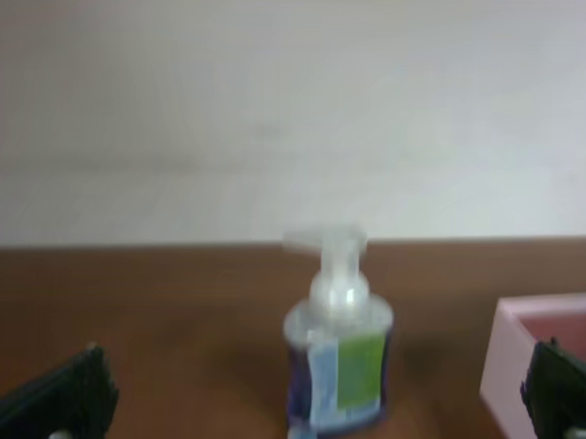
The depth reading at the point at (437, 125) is 59.0 cm.
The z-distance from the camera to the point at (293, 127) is 59.9 cm.
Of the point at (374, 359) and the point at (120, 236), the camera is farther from the point at (120, 236).
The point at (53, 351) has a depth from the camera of 44.6 cm.
